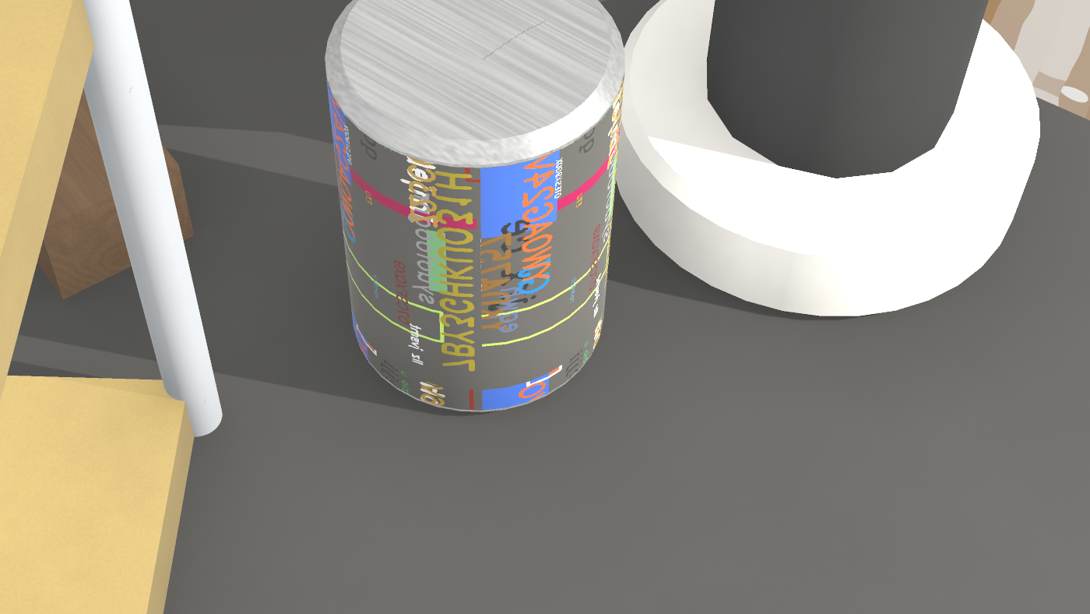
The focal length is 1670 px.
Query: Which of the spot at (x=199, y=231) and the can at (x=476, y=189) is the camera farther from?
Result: The farther one is the spot at (x=199, y=231).
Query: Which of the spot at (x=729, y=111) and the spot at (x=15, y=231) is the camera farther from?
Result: The farther one is the spot at (x=729, y=111).
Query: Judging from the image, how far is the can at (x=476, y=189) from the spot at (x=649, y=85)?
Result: They're about 12.8 cm apart.
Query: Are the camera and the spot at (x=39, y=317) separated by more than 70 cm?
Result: no
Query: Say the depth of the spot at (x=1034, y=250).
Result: Estimated at 51.7 cm.
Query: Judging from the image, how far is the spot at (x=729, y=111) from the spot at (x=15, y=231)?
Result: They're about 24.7 cm apart.
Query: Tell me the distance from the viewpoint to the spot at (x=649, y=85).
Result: The camera is 50.7 cm from the spot at (x=649, y=85).
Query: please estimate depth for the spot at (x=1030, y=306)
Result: It's about 50.3 cm away.
